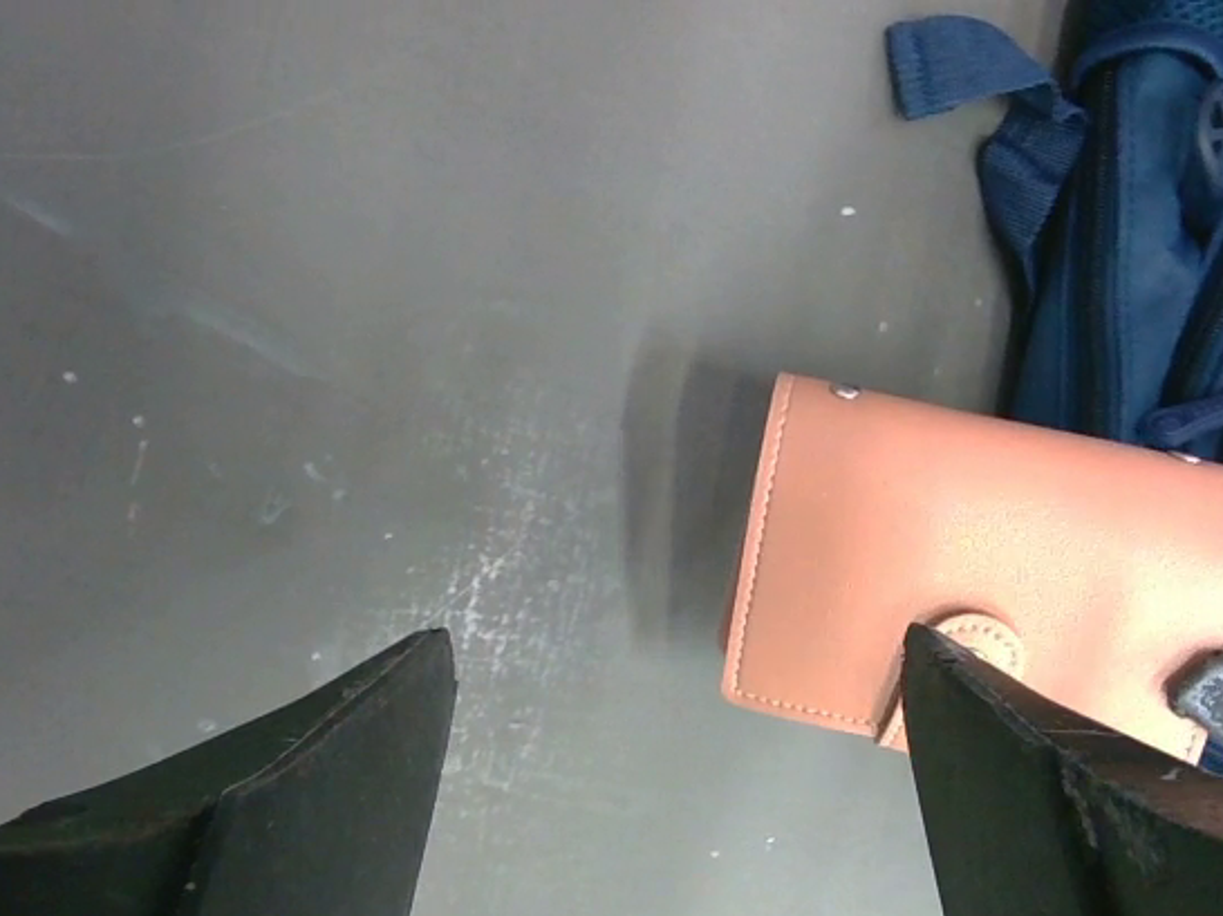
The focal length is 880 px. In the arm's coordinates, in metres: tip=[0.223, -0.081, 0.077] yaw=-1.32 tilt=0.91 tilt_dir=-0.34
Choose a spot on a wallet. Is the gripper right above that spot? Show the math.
Wallet: at (993, 572)
Spot straight below the gripper: (511, 587)
Gap right in the image: about 0.076 m
Gap up in the image: about 0.006 m
Image right, in the arm's axes = (cos(yaw), sin(yaw)) = (cos(-1.32), sin(-1.32)) = (0.248, -0.969)
Image up, in the arm's axes = (-sin(yaw), cos(yaw)) = (0.969, 0.248)
Move = gap right * image right + gap up * image up = 0.076 * (0.248, -0.969) + 0.006 * (0.969, 0.248) = (0.025, -0.072) m
New position = tip + move = (0.223, -0.081) + (0.025, -0.072) = (0.248, -0.153) m
Distance to move = sqrt(0.025^2 + (-0.072)^2) = 0.076 m
Lined up (within 0.02 m)? 0.076 >= 0.02, so no
